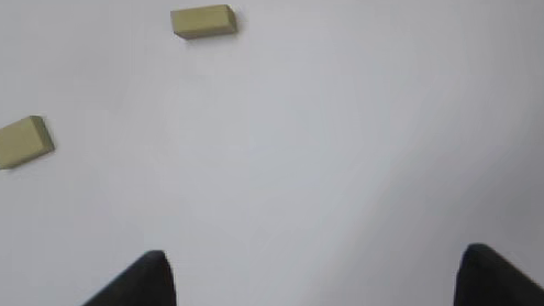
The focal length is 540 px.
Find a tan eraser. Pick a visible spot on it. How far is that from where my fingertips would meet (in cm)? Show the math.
Where the fingertips would meet: pixel (317, 291), depth: about 12.1 cm
Tan eraser: pixel (13, 145), depth: about 31.0 cm
Ahead = object depth - fingertip depth = 31.0 - 12.1 = 18.9 cm
Right of the fingertips: about -17.5 cm
Down from the fingertips: about -4.4 cm
Total distance = sqrt(ahead^2 + right^2 + down^2) = sqrt(18.9^2 + (-17.5)^2 + (-4.4)^2) = 26.1 cm
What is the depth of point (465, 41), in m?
0.302
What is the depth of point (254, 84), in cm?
30.9
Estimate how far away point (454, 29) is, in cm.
30.1
